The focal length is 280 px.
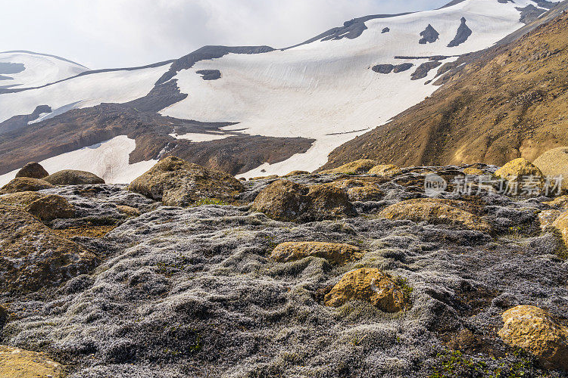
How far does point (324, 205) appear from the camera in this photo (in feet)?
42.6

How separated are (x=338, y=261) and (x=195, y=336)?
179 inches

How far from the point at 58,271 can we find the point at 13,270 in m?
1.03

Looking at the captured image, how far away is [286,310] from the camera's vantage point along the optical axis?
650cm

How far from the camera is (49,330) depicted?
5957 mm

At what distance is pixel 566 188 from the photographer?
14.4m

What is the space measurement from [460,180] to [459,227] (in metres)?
7.95

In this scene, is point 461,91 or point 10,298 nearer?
point 10,298

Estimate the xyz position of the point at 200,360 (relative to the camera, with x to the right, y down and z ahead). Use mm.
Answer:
(-1556, 3194, 5283)

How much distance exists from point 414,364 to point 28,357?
666cm

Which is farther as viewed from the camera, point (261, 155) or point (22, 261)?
point (261, 155)

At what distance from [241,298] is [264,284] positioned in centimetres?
71

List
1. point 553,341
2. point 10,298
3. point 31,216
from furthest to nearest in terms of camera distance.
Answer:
point 31,216 → point 10,298 → point 553,341

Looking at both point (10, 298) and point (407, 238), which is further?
point (407, 238)

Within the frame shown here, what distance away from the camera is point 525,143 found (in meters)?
31.4

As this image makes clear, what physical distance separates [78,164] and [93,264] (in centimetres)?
7945

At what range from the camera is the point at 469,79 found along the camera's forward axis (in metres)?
56.7

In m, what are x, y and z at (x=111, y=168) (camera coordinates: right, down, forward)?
(-42.21, -4.93, 69.20)

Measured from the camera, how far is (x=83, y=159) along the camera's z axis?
2900 inches

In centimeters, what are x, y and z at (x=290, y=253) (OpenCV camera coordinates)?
(21, 206, 892)

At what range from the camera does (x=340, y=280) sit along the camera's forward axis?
7372 mm

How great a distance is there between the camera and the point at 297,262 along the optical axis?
8492 mm

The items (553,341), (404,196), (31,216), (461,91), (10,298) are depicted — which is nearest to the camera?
(553,341)
